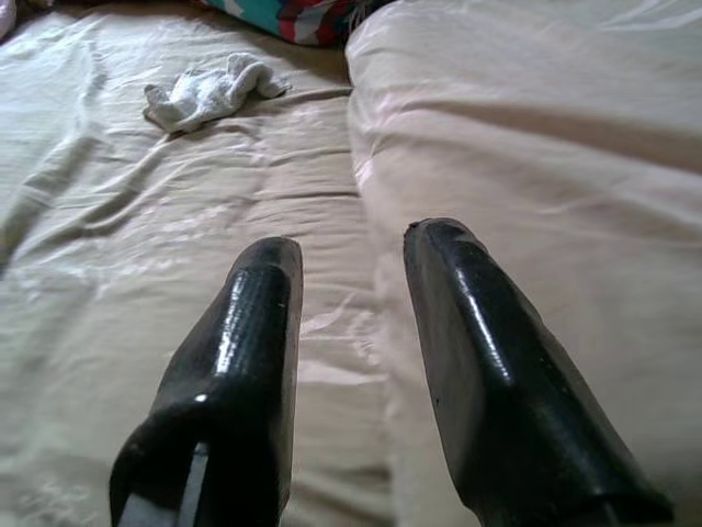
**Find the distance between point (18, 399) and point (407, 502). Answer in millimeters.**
That's roughly 271mm.

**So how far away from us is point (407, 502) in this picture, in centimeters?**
Looks like 19.5cm.

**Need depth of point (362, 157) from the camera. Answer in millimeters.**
The depth is 373mm.

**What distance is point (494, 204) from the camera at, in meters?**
0.233m from the camera.

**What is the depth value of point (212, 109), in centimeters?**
That's 54.7cm.

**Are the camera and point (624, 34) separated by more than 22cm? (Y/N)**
Y.

